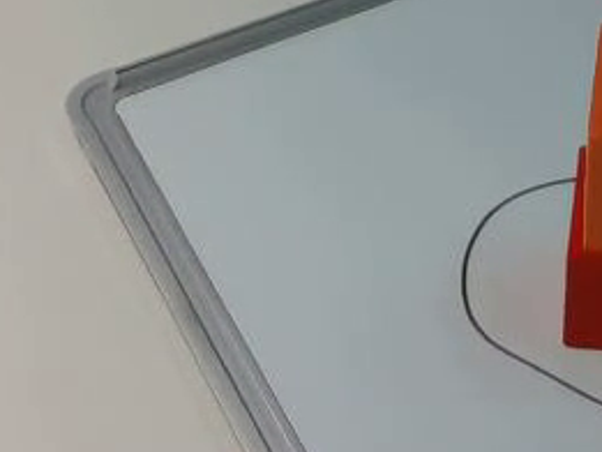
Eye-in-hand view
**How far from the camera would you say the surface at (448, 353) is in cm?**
About 47.6 cm

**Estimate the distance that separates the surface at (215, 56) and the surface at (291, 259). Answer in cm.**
About 12.1 cm

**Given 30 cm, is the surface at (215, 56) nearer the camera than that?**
No

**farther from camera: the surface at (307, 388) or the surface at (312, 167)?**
The surface at (312, 167)

